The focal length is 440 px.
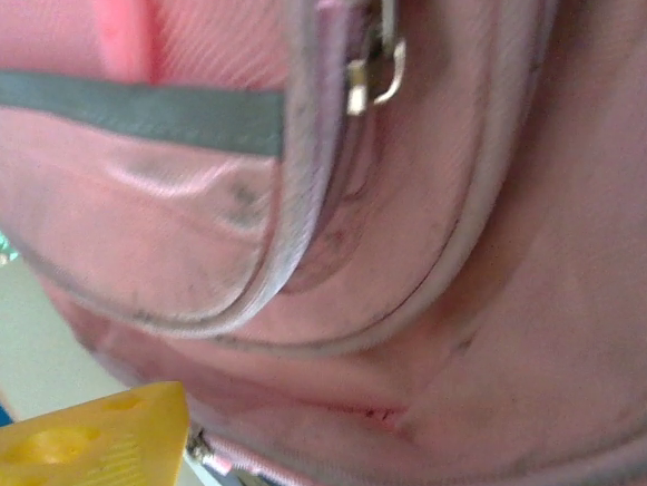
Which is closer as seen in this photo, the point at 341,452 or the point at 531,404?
the point at 531,404

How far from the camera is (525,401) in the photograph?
8.0 centimetres

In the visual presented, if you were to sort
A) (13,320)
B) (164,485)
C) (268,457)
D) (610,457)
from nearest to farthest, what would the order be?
1. (610,457)
2. (164,485)
3. (268,457)
4. (13,320)

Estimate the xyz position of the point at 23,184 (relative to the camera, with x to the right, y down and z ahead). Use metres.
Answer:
(-0.091, -0.018, 0.134)

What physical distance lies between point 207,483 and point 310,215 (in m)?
0.615

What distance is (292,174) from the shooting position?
0.250ft

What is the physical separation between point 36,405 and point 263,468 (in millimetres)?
625

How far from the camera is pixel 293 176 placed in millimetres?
76

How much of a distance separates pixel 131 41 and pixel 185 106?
1.5cm

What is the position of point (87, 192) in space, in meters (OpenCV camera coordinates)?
(-0.063, -0.013, 0.117)

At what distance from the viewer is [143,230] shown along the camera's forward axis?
109mm

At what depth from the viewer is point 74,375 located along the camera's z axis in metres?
0.622

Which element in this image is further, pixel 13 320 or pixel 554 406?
pixel 13 320

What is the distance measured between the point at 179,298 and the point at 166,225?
1.8cm

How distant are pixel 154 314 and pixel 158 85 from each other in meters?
0.060

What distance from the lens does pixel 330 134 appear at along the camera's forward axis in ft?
0.242

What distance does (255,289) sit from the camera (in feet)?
0.305

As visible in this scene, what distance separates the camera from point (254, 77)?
72 millimetres

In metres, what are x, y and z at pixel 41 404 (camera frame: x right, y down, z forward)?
(-0.383, 0.219, 0.594)

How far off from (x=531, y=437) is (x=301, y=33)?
0.255ft

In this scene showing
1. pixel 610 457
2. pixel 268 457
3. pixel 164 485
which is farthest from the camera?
pixel 268 457

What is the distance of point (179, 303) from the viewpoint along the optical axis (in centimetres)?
10.8

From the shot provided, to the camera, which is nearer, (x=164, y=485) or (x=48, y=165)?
(x=164, y=485)
